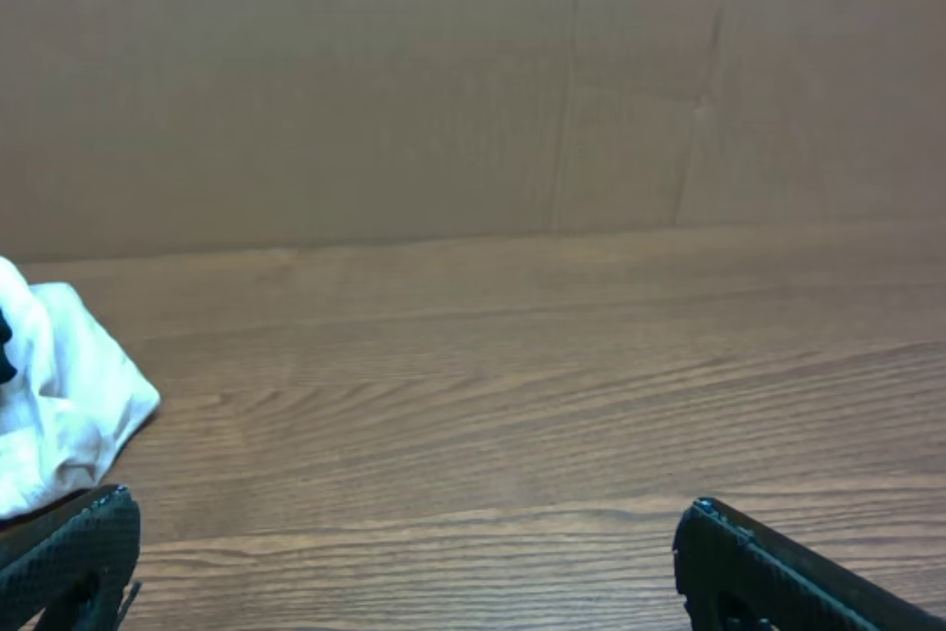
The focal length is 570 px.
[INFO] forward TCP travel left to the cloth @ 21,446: 16 centimetres
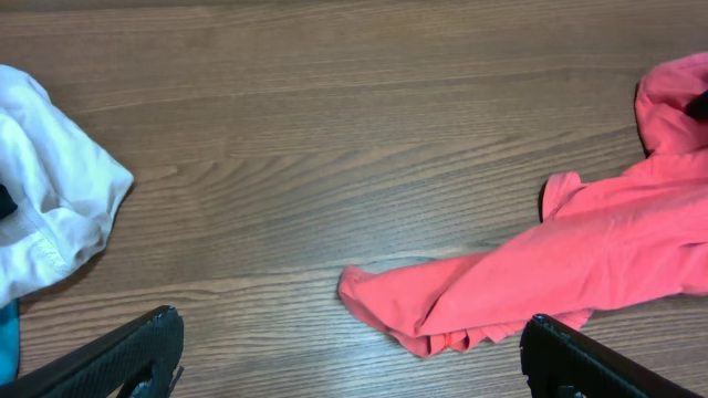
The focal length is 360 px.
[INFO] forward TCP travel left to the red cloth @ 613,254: 19 centimetres
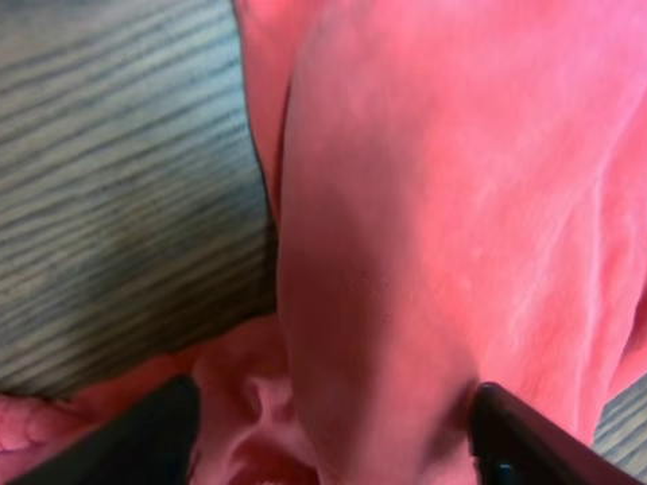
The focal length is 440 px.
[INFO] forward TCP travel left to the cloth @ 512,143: 3 centimetres
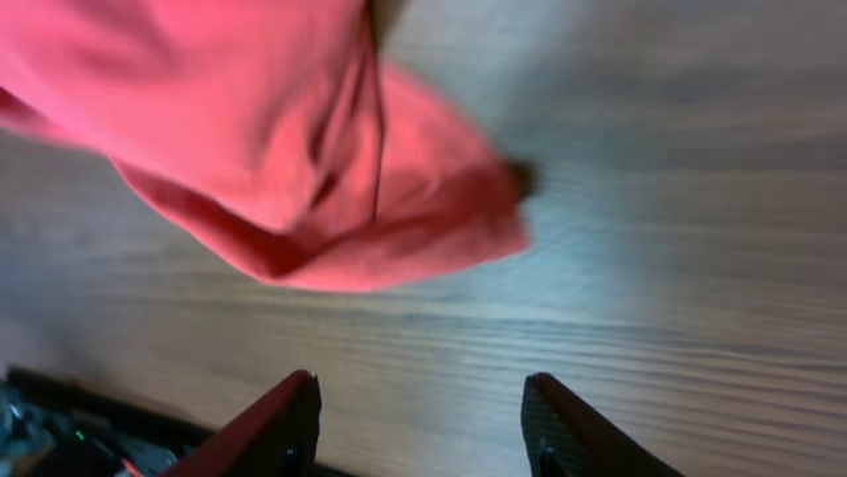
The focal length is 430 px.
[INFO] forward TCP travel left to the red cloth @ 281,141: 9 centimetres
